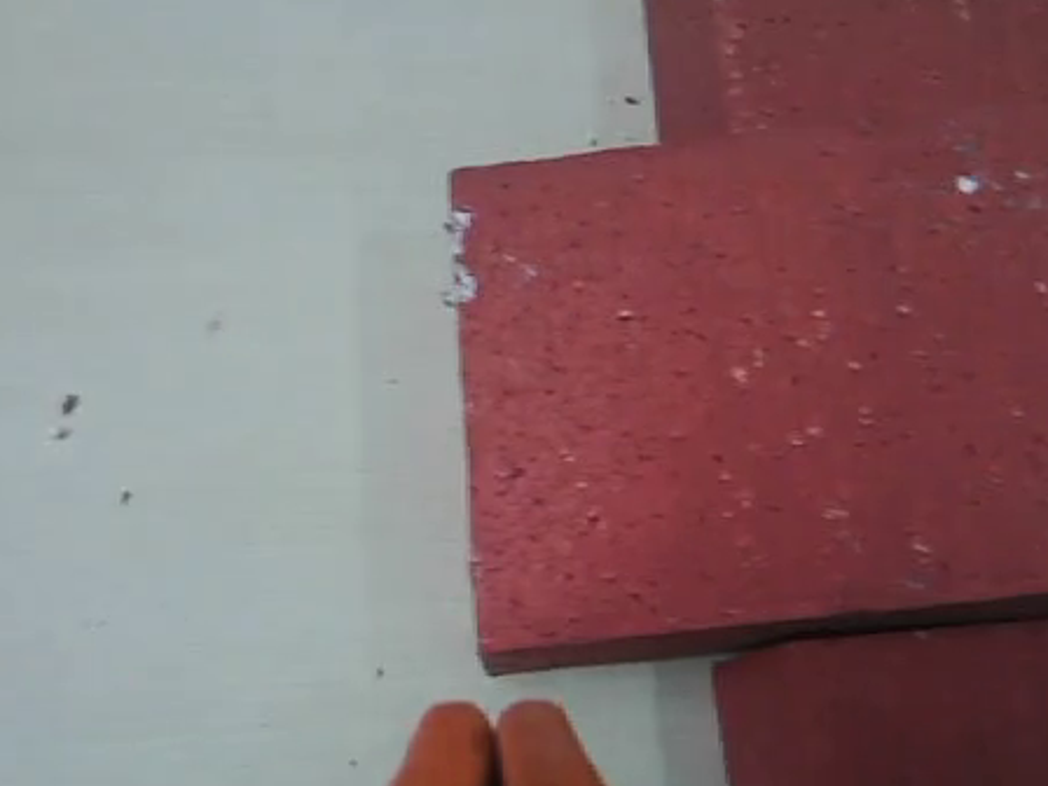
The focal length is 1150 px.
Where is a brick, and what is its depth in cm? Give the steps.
Pixel: (798, 382)
Opposite edges: (832, 133), (881, 624)
Size in the image = √((881 - 832)² + (624 - 133)²) = 493 px
Physical size ≈ 12.9 cm
Depth = focal length · physical size / size in the image = 1150 · 12.9 / 493 = 30.1 cm
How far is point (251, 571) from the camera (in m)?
0.29
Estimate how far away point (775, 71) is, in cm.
30.5
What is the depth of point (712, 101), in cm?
30.9
